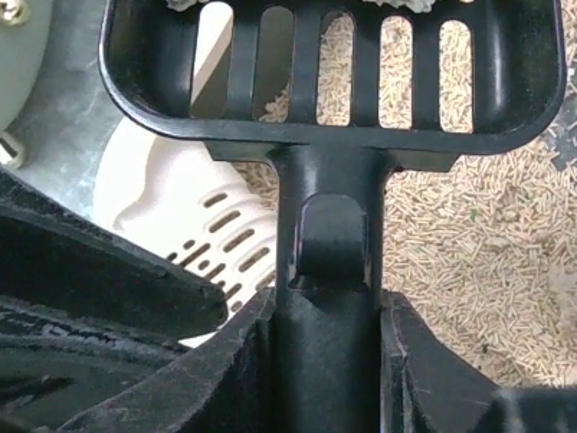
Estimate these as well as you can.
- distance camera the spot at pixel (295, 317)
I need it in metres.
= 0.121
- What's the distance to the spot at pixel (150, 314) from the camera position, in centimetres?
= 15.0
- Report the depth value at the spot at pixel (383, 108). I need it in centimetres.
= 33.1
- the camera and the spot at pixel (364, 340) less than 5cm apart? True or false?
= False.
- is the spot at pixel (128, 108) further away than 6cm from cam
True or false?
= True.
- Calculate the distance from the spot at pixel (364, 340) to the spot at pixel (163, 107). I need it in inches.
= 2.9
